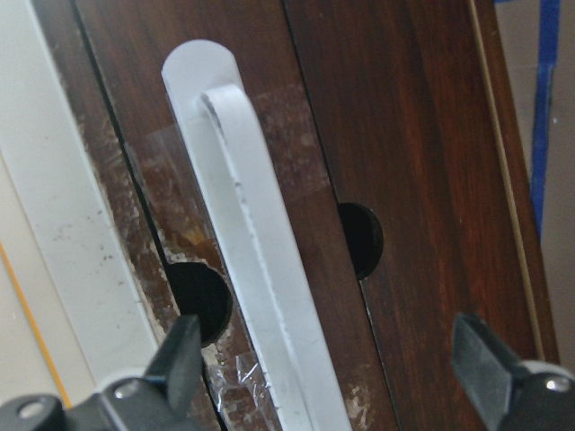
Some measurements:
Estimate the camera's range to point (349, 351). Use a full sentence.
Relative to the camera, point (349, 351) sits at a depth of 20.1 centimeters.
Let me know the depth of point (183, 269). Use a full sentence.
The depth of point (183, 269) is 17.1 centimeters.
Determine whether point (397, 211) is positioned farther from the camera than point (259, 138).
yep
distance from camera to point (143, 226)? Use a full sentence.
Relative to the camera, point (143, 226) sits at a depth of 16.4 centimeters.
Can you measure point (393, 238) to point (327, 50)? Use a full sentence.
The real-world distance between point (393, 238) and point (327, 50) is approximately 9.3 centimeters.
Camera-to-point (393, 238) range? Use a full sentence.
Point (393, 238) lies at roughly 20.5 centimeters from the camera.
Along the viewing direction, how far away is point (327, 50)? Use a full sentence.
From where the picture was taken, point (327, 50) is about 18.5 centimeters away.
